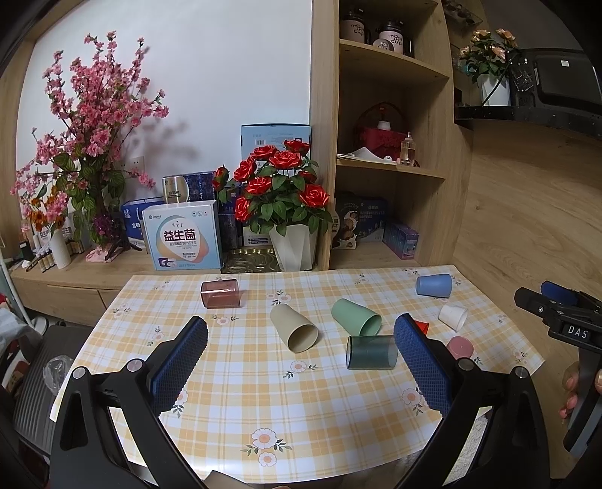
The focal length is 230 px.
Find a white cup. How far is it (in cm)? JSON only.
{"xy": [454, 316], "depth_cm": 46.4}
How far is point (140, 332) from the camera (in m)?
0.443
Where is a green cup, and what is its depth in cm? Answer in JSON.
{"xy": [360, 321], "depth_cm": 44.7}
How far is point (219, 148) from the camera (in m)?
0.879
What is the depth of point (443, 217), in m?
0.721
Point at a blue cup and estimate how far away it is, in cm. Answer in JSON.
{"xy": [435, 286], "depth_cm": 59.4}
